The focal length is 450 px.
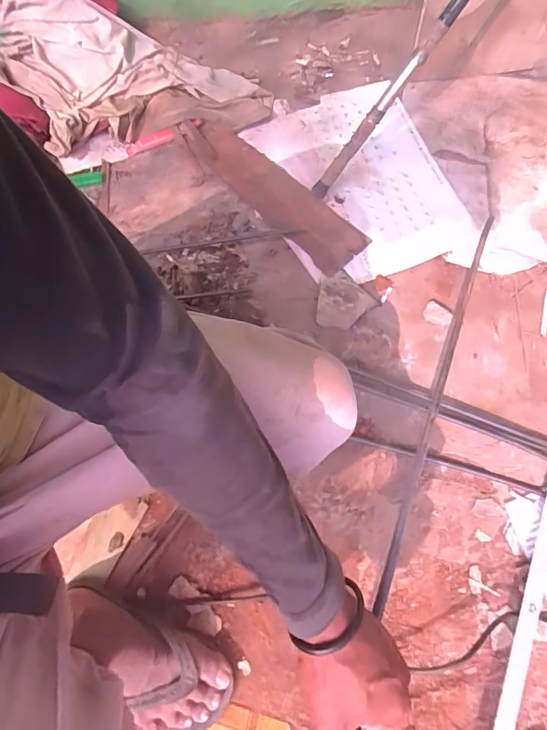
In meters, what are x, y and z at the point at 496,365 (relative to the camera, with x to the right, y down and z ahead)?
(0.354, -0.006, 0.732)

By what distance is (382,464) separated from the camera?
69.5 centimetres

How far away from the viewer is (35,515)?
0.348 meters

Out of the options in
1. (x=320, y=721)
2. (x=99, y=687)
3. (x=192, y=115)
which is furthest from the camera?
(x=192, y=115)

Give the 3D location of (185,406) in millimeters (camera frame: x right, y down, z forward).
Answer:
(-57, 25, 302)

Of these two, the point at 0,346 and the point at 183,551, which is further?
the point at 183,551

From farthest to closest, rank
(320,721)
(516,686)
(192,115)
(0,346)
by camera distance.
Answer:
(192,115) > (516,686) > (320,721) > (0,346)

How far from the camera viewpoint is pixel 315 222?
2.575ft

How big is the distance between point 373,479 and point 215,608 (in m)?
0.273

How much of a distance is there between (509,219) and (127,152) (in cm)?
70.7

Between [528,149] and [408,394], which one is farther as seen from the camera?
[528,149]

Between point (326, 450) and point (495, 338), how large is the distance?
1.378 feet

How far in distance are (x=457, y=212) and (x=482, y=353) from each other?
24.8 centimetres

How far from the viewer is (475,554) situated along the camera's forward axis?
0.674m

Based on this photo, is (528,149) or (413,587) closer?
(413,587)

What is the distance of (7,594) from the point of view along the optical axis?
12.01 inches

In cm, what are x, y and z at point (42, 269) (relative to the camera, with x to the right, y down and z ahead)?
(-11.2, -4.8, 21.5)

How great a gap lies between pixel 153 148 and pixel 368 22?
1.831 ft

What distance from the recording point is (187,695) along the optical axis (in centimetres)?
60.2

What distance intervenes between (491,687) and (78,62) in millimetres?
1181

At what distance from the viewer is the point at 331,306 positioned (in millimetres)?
745

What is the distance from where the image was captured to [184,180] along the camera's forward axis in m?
0.805

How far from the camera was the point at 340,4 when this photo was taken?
0.848m
